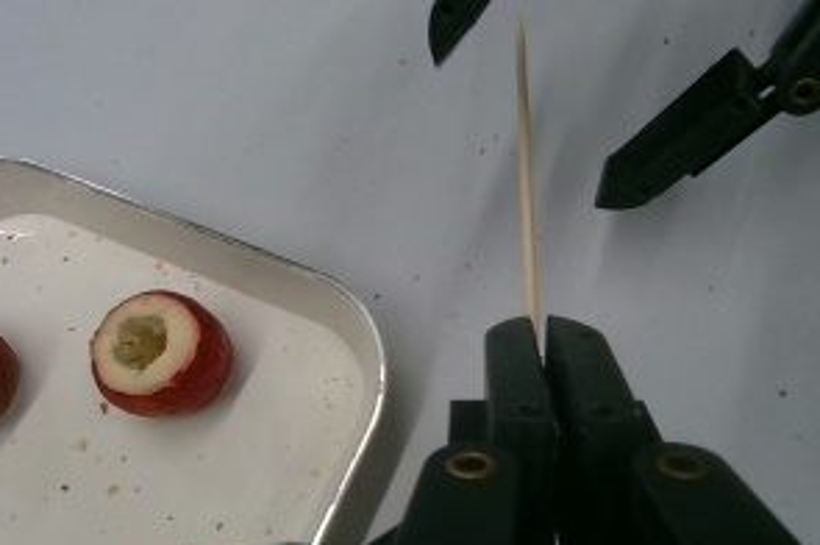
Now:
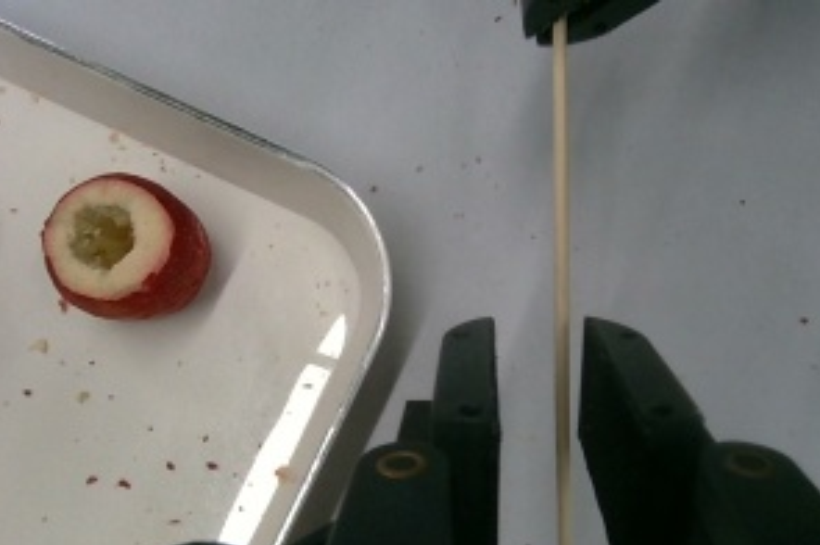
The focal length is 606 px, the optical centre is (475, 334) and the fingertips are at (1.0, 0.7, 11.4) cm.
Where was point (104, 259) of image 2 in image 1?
[140, 363]
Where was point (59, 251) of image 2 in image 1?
[103, 356]
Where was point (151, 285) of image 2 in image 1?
[178, 381]
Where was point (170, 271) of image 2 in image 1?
[195, 369]
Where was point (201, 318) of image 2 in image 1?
[222, 414]
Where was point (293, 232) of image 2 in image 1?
[304, 335]
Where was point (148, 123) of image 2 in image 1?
[187, 251]
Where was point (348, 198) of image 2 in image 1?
[350, 301]
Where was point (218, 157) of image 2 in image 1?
[242, 275]
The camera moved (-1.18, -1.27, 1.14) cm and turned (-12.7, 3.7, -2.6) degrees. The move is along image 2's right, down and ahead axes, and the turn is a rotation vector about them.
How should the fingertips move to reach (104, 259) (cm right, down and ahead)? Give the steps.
In image 1: (140, 363)
Lens distortion: small
With the camera's turn undone = (140, 363) rotated by (12.7, -3.7, 2.6) degrees = (83, 209)
Disparity in y = 209 - 259 = -50 px
Pixels from centre = 209 - 334 = -125 px
Depth = (focal length · move down - pixels from centre · move ahead) / disparity = (606 · (-1.27) - (-125) · 1.14) / (-50) = (-769.62 - (-142.5)) / (-50) = -627.12 / (-50) = 12.5 cm
Right of the camera = (x - centre x) · depth / focal length = (104 - 475) · 12.5 / 606 = -7.7 cm
Down from the camera = (y - centre y) · depth / focal length = (259 - 334) · 12.5 / 606 = -1.5 cm
Offset = (right, down, depth) - fingertips = (-7.7, -1.5, 12.5) - (1.0, 0.7, 11.4) = (-8.7, -2.2, 1.1) cm
Between the fingers? no
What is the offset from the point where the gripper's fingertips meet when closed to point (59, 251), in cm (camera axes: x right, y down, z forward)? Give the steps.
In image 1: (103, 356)
Lens distortion: small
With the camera's turn undone = (103, 356) rotated by (12.7, -3.7, 2.6) degrees = (41, 199)
Disparity in y = 199 - 251 = -52 px
Pixels from centre = 199 - 334 = -135 px
Depth = (focal length · move down - pixels from centre · move ahead) / disparity = (606 · (-1.27) - (-135) · 1.14) / (-52) = (-769.62 - (-153.9)) / (-52) = -615.72 / (-52) = 11.8 cm
Right of the camera = (x - centre x) · depth / focal length = (59 - 475) · 11.8 / 606 = -8.1 cm
Down from the camera = (y - centre y) · depth / focal length = (251 - 334) · 11.8 / 606 = -1.6 cm
Offset = (right, down, depth) - fingertips = (-8.1, -1.6, 11.8) - (1.0, 0.7, 11.4) = (-9.1, -2.3, 0.4) cm
Between the fingers? no
